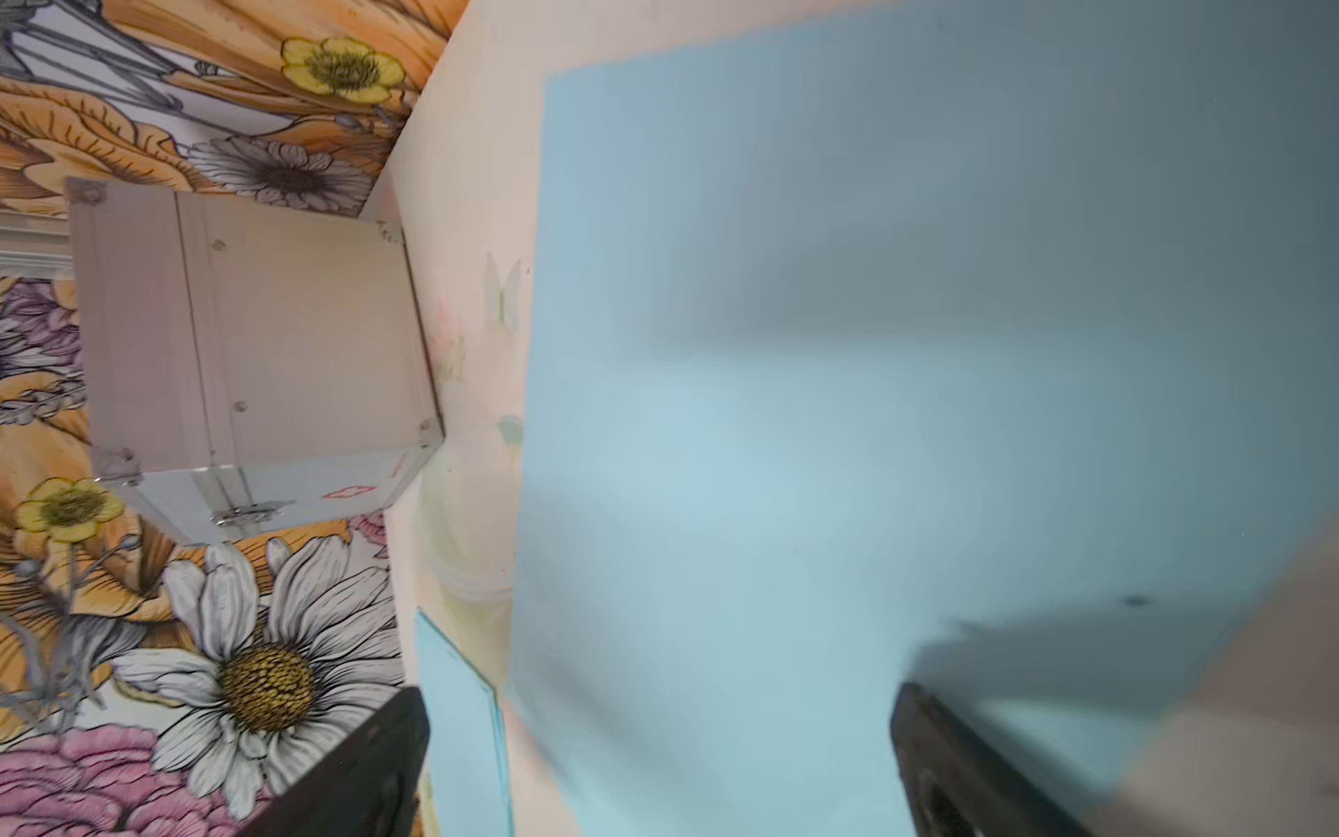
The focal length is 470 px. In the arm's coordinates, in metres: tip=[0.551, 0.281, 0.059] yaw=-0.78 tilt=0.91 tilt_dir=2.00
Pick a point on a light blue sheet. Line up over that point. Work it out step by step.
Light blue sheet: at (870, 434)
Going straight down, the gripper lands at: (794, 622)
Error right in the picture ≈ 0.016 m
Error up in the picture ≈ 0.049 m
Picture right, in the arm's axes = (cos(yaw), sin(yaw)) = (cos(-0.78), sin(-0.78)) = (0.711, -0.703)
Picture up, in the arm's axes = (-sin(yaw), cos(yaw)) = (0.703, 0.711)
Move = error right * picture right + error up * picture up = 0.016 * (0.711, -0.703) + 0.049 * (0.703, 0.711) = (0.046, 0.024) m
Target = tip + move = (0.551, 0.281) + (0.046, 0.024) = (0.597, 0.305) m
Length of the move = sqrt(0.046^2 + 0.024^2) = 0.052 m
Lined up before the move (within 0.02 m)? 0.052 >= 0.02, so no
